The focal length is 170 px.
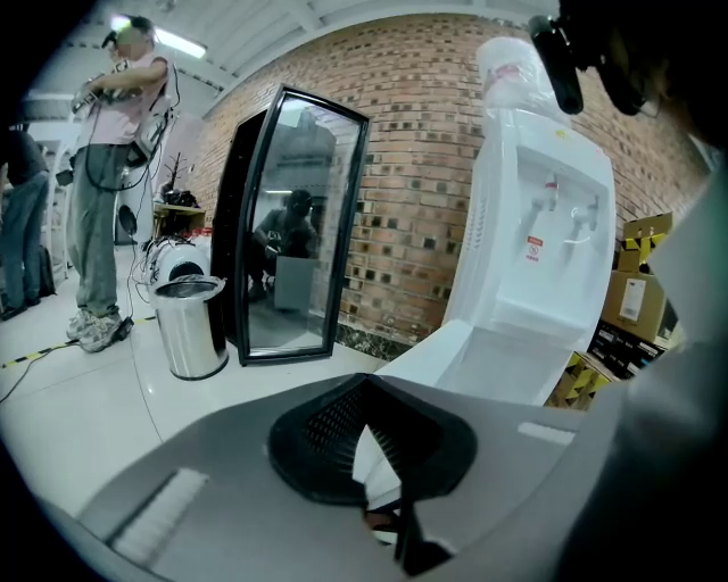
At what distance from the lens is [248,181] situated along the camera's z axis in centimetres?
40.5

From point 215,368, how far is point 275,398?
0.691m

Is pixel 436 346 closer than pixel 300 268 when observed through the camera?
Yes

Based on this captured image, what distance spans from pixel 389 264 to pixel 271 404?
0.710 m

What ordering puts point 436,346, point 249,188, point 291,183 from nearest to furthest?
1. point 436,346
2. point 249,188
3. point 291,183

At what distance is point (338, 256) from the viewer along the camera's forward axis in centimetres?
62.8

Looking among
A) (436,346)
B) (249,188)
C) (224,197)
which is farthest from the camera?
(224,197)

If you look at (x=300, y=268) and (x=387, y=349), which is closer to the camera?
(x=300, y=268)

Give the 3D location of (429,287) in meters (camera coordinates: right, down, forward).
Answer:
(0.279, -0.011, 0.685)

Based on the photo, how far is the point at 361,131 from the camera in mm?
525

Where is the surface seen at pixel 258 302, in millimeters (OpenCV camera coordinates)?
(-366, 47, 551)

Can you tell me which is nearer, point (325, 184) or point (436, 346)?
point (436, 346)

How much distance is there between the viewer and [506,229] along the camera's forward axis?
0.752 feet

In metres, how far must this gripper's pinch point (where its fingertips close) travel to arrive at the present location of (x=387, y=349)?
0.720

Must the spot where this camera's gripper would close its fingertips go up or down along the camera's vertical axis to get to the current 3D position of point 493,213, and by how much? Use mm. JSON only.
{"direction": "up", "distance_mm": 193}

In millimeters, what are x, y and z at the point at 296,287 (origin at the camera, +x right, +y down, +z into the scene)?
(-249, -10, 620)

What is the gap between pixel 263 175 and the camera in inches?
17.12

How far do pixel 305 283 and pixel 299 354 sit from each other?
0.966 ft

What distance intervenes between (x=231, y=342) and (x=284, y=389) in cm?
38.5

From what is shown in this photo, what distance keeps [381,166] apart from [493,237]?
2.126 ft

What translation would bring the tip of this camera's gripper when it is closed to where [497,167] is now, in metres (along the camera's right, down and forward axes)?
(0.241, -0.279, 0.116)

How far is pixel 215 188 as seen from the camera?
1.076 metres

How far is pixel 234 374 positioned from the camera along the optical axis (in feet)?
1.678

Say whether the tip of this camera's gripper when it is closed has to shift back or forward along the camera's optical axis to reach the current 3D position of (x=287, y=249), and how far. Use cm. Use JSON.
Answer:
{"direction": "forward", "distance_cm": 45.0}

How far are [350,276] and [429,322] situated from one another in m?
0.413

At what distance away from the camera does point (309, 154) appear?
19.25 inches

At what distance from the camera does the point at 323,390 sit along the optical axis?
0.079m
